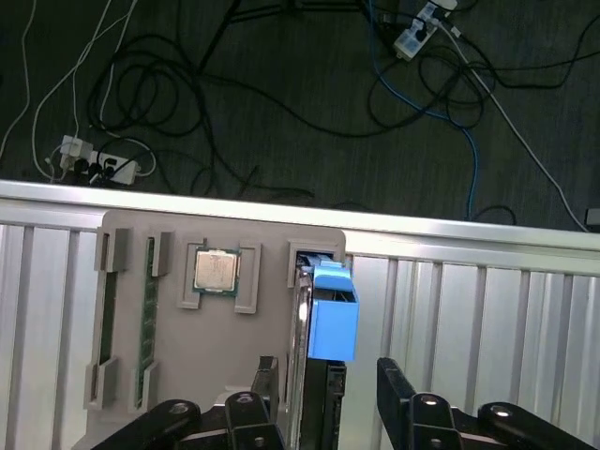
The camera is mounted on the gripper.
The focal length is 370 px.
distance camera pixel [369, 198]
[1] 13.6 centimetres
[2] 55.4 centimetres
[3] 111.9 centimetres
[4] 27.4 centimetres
[3] 111.9 centimetres
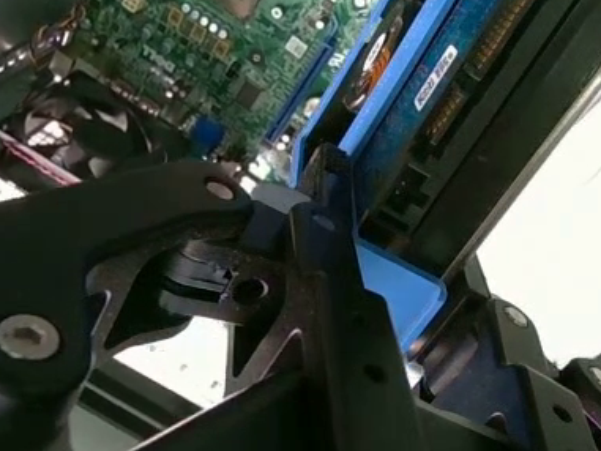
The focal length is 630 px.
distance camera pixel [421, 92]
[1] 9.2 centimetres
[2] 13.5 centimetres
[2] 13.5 centimetres
